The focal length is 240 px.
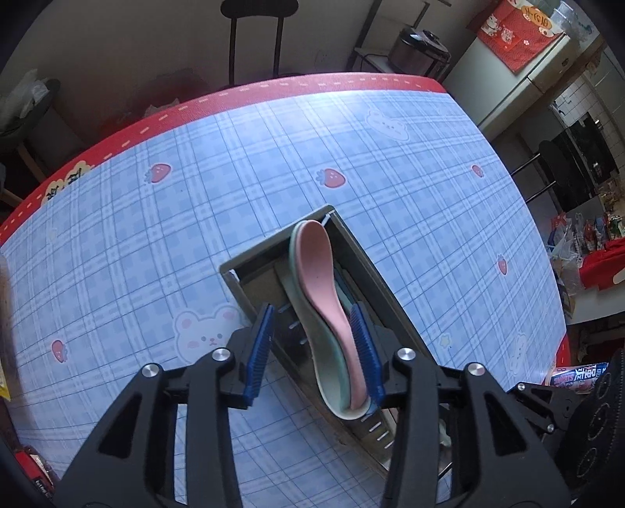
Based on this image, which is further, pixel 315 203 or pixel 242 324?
pixel 315 203

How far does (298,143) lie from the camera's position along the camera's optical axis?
246mm

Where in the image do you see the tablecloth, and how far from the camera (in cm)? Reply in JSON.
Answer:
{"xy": [196, 218], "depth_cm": 19.9}

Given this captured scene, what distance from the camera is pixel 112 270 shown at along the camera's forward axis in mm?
166

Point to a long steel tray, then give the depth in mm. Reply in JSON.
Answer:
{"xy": [364, 269], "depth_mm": 178}

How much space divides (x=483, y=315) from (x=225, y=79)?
3.931 feet

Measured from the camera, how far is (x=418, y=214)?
0.830ft

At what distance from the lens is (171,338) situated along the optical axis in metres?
0.165

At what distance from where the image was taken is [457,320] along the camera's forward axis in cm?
22.6

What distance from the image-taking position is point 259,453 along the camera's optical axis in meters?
0.150

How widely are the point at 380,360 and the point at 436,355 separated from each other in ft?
0.607

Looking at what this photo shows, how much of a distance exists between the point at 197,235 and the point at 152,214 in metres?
0.055

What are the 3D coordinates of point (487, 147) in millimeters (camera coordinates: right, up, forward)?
(348, 206, 351)

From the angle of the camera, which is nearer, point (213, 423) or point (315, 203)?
point (213, 423)

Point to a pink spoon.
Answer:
[326, 296]

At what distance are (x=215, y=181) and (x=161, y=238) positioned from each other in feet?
0.244

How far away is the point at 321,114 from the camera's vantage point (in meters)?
0.268

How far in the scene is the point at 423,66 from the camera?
767 mm

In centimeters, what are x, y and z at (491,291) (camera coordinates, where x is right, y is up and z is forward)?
(23.5, -5.3, 24.9)

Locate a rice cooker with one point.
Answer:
(422, 46)

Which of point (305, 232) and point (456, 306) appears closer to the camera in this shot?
point (305, 232)

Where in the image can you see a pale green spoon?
(332,391)
